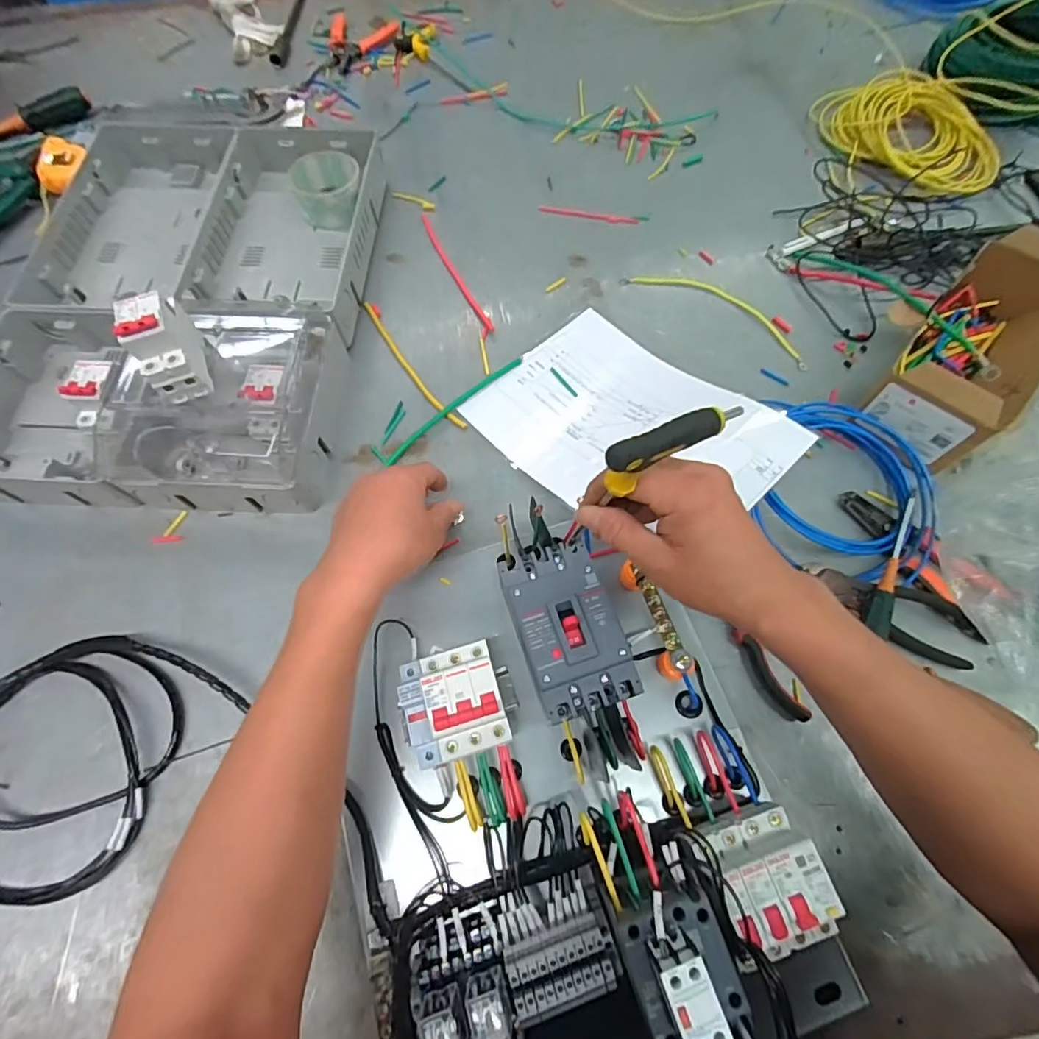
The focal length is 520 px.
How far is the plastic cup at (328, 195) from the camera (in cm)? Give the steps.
Endpoints: (324, 150), (324, 230)
Actual size ≈ 10.0 cm
Size in pixels = 230 − 150 = 80 px
Depth = focal length × actual size ÷ size in pixels = 520 × 10.0 ÷ 80 = 65.0 cm
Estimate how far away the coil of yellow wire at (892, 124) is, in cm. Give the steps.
Endpoints: (822, 98), (996, 181)
Actual size ≈ 26.1 cm
Size in pixels = √((996 − 822)² + (181 − 98)²) = 193 px
Depth = focal length × actual size ÷ size in pixels = 520 × 26.1 ÷ 193 = 70.3 cm
